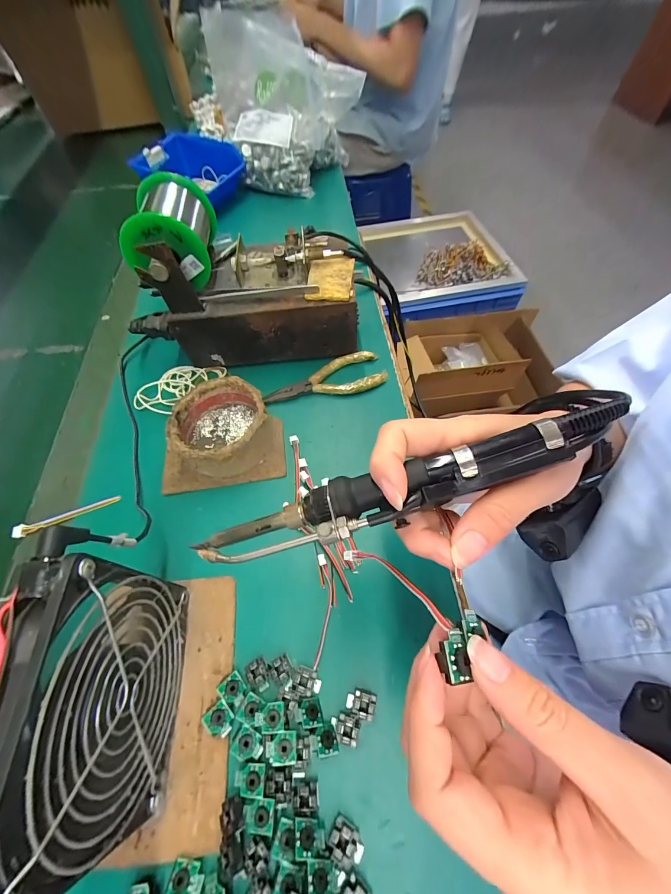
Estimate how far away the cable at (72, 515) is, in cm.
28.7
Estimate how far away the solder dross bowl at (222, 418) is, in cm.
30.2
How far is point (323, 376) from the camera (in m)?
0.341
